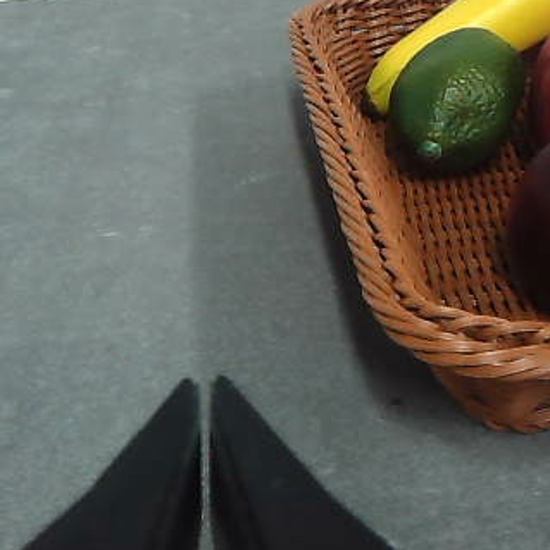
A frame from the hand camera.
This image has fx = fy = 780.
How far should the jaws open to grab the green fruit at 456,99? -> 6.8 centimeters
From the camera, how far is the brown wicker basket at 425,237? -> 33.1 centimeters
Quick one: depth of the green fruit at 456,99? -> 33.7 centimeters
